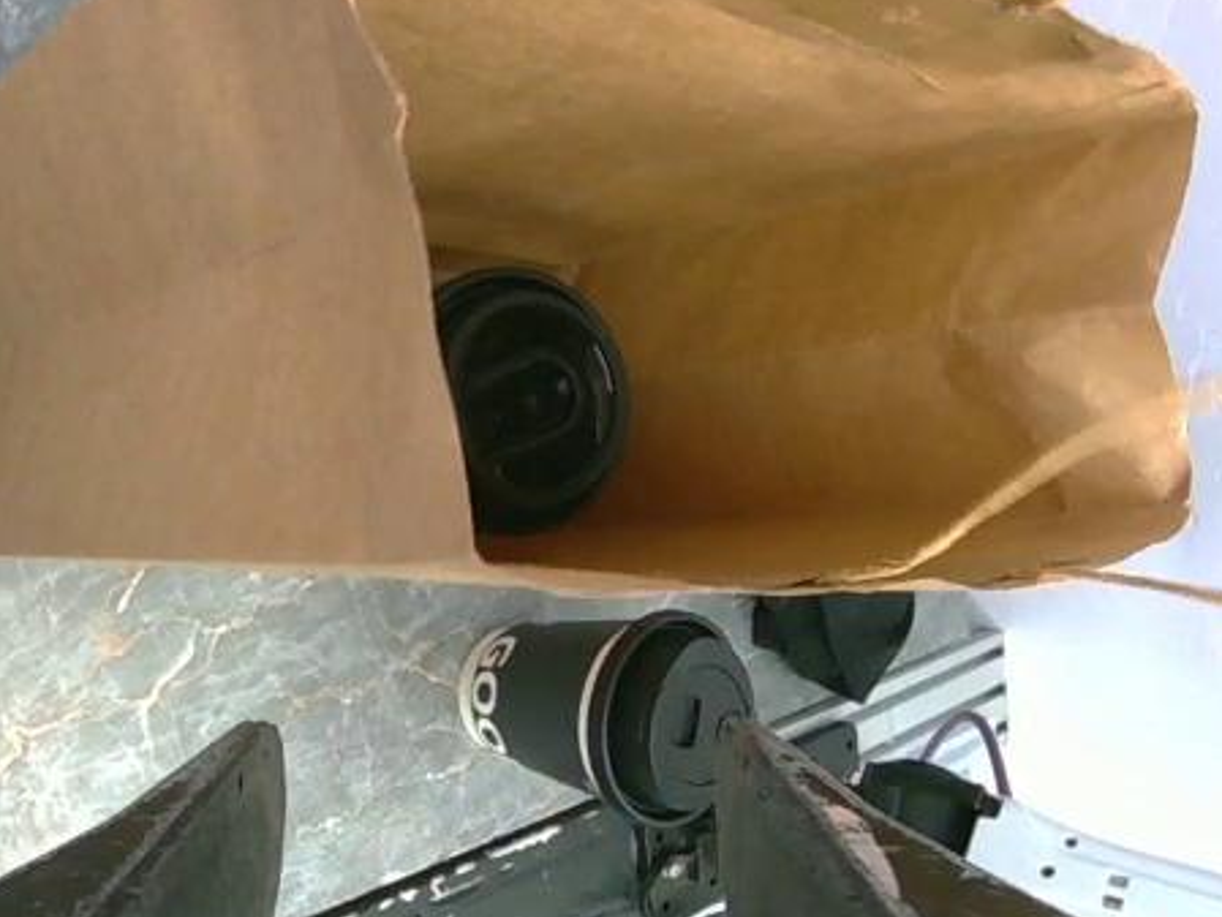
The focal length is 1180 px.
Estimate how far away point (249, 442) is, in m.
0.195
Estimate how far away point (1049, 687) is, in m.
0.869
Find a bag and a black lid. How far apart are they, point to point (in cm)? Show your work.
Bag: at (801, 140), depth ~ 32.1 cm
Black lid: at (537, 379), depth ~ 38.9 cm
Gap in the image plane ~ 8.9 cm
Depth gap = 38.9 - 32.1 = 6.8 cm
Straight-line distance = sqrt(gap in the image plane**2 + depth gap**2) = sqrt(8.9**2 + 6.8**2) = 11.2 cm
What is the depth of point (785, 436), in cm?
39.6
